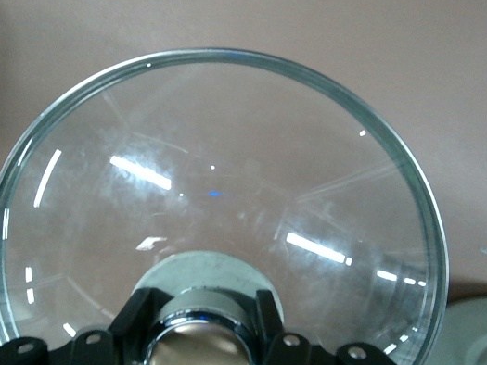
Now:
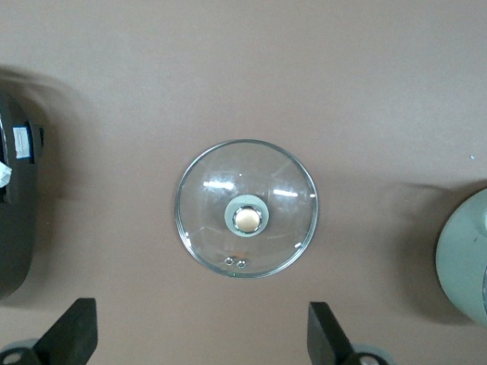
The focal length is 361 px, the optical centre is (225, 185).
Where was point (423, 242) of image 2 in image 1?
hidden
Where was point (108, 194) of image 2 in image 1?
[6, 148]
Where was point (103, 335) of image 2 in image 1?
out of view
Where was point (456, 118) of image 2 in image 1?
[484, 195]
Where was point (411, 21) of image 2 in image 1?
[470, 45]
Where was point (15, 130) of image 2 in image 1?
out of view
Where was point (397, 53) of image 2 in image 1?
[435, 83]
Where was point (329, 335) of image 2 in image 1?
on the gripper
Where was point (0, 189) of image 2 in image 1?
out of view
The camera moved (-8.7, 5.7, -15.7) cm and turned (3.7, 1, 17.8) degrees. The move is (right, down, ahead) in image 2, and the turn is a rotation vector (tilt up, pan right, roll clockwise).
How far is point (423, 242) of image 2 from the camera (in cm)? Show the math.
Match in image 1: hidden, so can't triangulate
Depth ≈ 61.6 cm
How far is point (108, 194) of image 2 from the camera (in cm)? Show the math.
Match in image 1: (6, 148)
Lens distortion: small
With the camera's turn undone = (6, 148) rotated by (-3.7, -1, -17.8) degrees = (0, 241)
Disparity in x = 0 − 108 = -108 px
Pixels from centre = 0 − 225 = -225 px
Depth = (focal length × move right − pixels from centre × move ahead) ÷ disparity = (361 × (-8.7) − (-225) × (-15.7)) ÷ (-108) = (-3140.7 − 3532.5) ÷ (-108) = -6673.2 ÷ (-108) = 61.8 cm
